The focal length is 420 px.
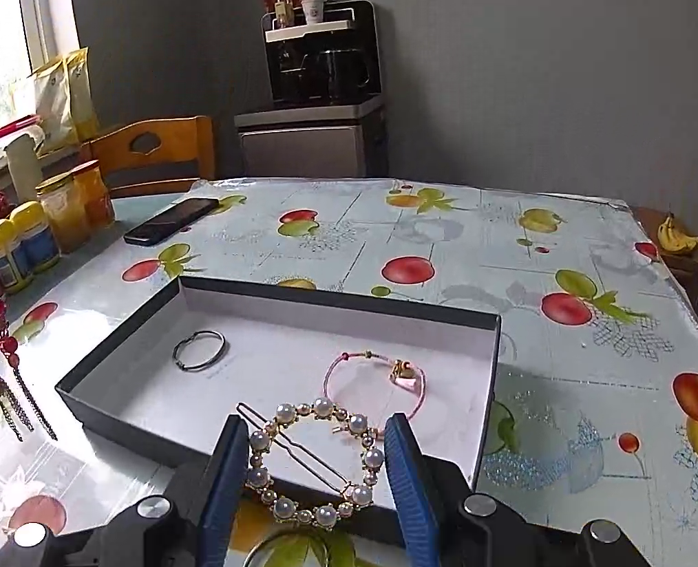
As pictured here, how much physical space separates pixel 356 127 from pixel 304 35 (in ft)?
1.328

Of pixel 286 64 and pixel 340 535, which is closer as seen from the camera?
pixel 340 535

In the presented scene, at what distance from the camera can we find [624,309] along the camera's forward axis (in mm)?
354

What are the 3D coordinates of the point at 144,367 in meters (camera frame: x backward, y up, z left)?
(-0.331, -0.070, 0.177)

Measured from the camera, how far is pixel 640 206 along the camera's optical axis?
1258mm

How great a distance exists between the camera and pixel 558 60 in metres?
1.130

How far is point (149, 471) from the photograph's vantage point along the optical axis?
239mm

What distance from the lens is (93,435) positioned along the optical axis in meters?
0.266

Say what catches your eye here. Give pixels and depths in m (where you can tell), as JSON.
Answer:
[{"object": "thin silver ring", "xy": [199, 350]}, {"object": "pearl ring hair clip", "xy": [312, 466]}, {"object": "desk", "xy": [559, 259], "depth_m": 0.442}, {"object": "pink cord bracelet", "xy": [377, 376]}, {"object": "box", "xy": [126, 393], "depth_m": 0.303}]

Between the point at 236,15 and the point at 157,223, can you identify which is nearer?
the point at 157,223

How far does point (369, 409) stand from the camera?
277 mm

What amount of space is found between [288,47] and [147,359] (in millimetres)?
1259

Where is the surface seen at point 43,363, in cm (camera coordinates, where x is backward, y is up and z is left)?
(-34.5, -7.5, 31.2)

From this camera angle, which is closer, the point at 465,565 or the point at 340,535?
the point at 465,565

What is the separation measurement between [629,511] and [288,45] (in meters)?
1.463

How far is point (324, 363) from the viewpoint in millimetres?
320

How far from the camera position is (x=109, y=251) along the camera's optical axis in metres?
0.569

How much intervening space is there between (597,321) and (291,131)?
1.042m
